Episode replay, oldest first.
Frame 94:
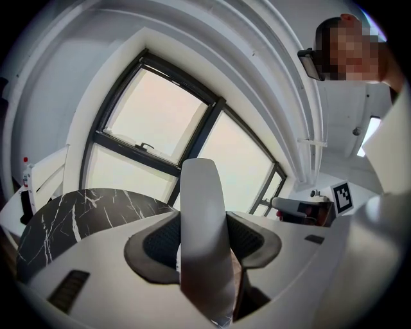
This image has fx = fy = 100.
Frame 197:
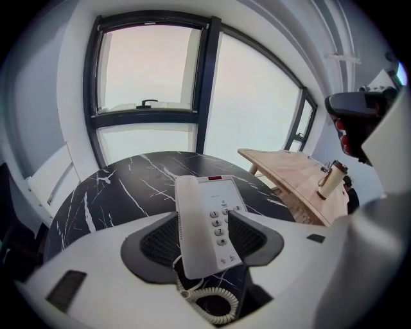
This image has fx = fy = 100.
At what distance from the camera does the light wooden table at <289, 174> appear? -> ~17.0 inches.
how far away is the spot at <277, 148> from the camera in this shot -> ~54.2 inches.
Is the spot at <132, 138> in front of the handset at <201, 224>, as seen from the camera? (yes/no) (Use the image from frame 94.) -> No.
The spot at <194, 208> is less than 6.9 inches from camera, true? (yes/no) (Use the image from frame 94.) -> Yes.
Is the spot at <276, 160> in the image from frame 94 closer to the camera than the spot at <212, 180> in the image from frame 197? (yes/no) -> No.
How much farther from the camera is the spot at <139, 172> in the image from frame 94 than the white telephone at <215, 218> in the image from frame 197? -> 24.6 inches.
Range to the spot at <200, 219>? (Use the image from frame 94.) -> ~3.5 inches.
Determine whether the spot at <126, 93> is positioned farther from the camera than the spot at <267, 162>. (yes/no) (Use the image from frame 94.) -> No.
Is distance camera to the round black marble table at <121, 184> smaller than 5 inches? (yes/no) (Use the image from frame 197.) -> No.
